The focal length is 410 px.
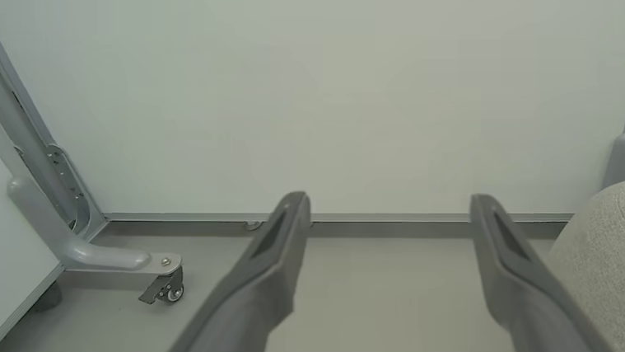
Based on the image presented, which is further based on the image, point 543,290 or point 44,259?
point 44,259

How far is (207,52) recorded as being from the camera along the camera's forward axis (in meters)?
0.61

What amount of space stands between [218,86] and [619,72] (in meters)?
0.58

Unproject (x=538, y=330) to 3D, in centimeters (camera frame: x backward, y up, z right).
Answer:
(-6.5, -2.7, 3.9)

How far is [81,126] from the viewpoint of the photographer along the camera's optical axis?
0.75 meters

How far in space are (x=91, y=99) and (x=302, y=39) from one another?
1.247ft

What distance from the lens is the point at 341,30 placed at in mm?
550

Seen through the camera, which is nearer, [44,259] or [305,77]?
[305,77]

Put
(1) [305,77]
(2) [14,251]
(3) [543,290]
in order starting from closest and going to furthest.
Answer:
1. (3) [543,290]
2. (1) [305,77]
3. (2) [14,251]

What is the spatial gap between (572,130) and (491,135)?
119mm

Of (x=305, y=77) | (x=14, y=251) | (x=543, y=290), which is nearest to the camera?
(x=543, y=290)

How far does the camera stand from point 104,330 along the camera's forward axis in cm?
73.0

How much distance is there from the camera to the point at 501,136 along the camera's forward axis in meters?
0.58

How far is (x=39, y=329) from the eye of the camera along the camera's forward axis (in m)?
0.76

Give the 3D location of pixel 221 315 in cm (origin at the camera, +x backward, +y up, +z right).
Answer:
(-7.7, -2.5, -1.6)

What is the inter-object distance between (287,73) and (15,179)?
45.0 centimetres

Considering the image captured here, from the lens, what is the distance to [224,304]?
0.261ft

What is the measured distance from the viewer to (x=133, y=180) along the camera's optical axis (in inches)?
31.62

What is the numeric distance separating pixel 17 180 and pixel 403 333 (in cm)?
63.5

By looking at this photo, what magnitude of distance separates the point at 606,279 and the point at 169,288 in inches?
25.78

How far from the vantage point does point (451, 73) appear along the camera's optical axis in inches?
21.51

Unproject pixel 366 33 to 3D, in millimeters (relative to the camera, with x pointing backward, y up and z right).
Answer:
(-544, 195, 75)

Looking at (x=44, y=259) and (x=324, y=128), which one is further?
(x=44, y=259)
